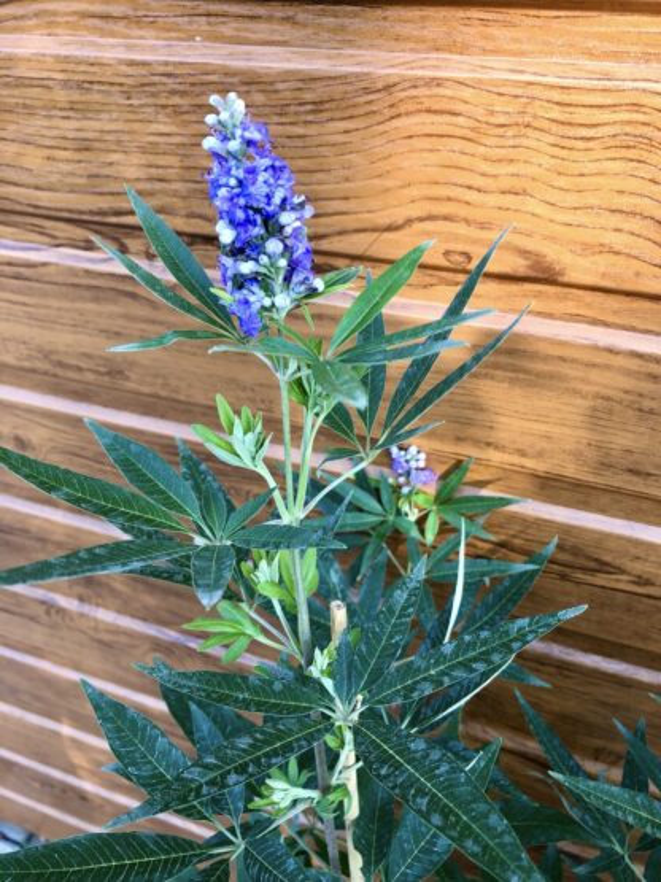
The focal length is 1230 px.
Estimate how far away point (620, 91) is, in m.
0.590
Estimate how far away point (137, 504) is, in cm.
50.2
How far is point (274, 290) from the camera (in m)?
0.482
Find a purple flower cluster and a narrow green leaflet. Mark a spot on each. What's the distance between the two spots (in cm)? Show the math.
Purple flower cluster: at (256, 220), depth ≈ 46.6 cm
Narrow green leaflet: at (234, 765), depth ≈ 47.2 cm
Offset across the image ≈ 20.8 cm
Depth offset = 47.2 - 46.6 = 0.6 cm
Total distance = √(offset across the image² + depth offset²) = √(20.8² + 0.6²) = 20.8 cm
